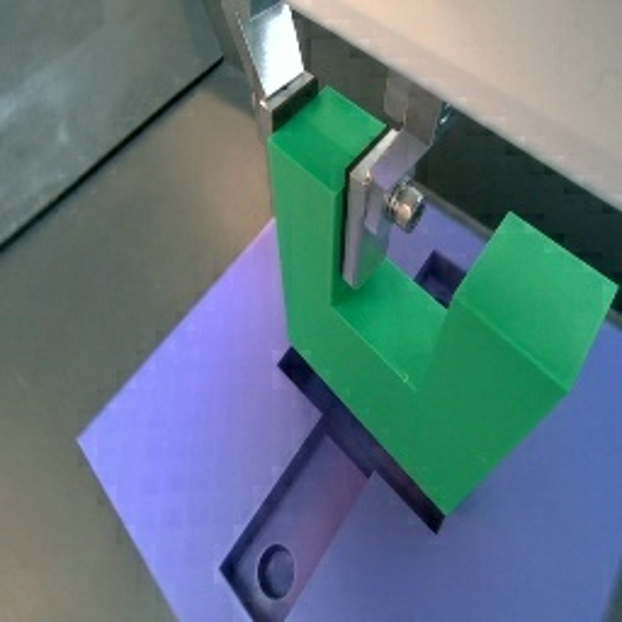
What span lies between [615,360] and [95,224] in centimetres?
40.1

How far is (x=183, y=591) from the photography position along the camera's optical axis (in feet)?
0.564

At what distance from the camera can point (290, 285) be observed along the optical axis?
0.167 metres

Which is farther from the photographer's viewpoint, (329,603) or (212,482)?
(212,482)

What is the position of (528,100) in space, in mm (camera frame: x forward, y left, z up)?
(63, -38, 27)

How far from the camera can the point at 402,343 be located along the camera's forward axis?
0.467 feet

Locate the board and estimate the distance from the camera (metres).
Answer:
(173, 450), 0.201 metres

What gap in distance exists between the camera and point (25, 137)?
14.16 inches

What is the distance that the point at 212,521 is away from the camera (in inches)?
7.24

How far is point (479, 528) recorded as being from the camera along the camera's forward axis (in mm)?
171

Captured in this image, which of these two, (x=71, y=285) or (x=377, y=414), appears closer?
(x=377, y=414)

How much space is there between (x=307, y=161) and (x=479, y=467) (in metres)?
0.096

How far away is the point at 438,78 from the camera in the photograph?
0.072 m

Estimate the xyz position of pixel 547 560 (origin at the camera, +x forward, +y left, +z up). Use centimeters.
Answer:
(16.4, -10.6, -8.2)

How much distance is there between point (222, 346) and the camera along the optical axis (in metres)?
0.225

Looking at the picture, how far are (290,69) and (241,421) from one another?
0.134 metres

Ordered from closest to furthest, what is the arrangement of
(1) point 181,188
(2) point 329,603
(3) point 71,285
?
(2) point 329,603 → (3) point 71,285 → (1) point 181,188

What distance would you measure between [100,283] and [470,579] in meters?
0.313
